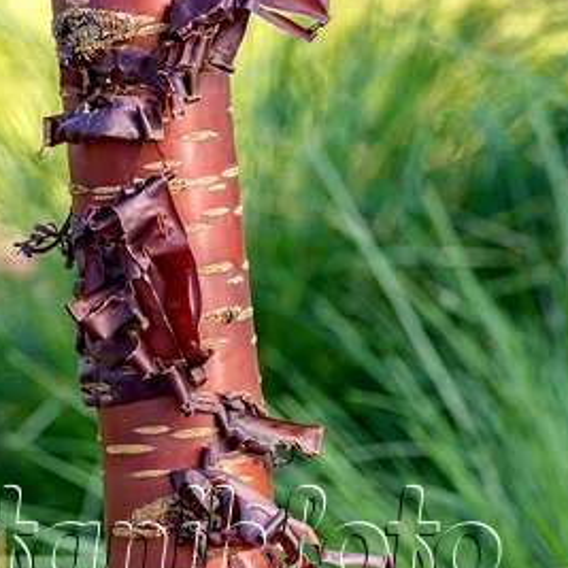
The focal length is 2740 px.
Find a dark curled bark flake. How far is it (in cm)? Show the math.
Position in the image: (135, 292)
Edge pixels: (132, 186), (139, 381)
Size in pixels = √((139 − 132)² + (381 − 186)²) = 195 px
Actual size ≈ 7.4 cm
Distance from the camera = focal length × actual size ÷ size in pixels = 2740 × 7.4 ÷ 195 = 104.0 cm
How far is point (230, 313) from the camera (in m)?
1.055
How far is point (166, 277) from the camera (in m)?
1.035
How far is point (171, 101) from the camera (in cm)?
102.5
